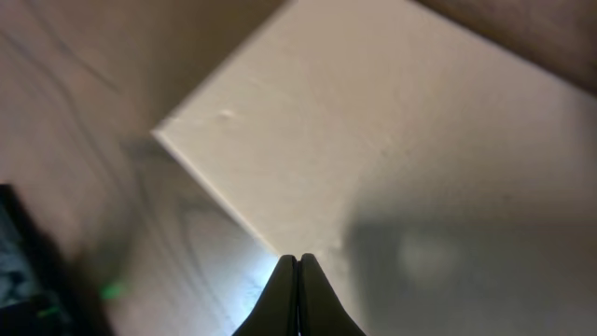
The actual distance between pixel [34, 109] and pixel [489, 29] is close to 51.5 centimeters.
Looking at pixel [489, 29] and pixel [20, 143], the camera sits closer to pixel [489, 29].
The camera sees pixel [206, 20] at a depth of 31.2 centimeters.
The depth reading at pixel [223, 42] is 30.3 centimeters.
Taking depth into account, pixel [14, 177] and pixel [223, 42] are 34.0 centimeters apart.
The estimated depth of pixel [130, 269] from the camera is 31.6 centimeters.
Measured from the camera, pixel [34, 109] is 39.2 centimeters away.
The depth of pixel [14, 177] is 39.4 centimeters.
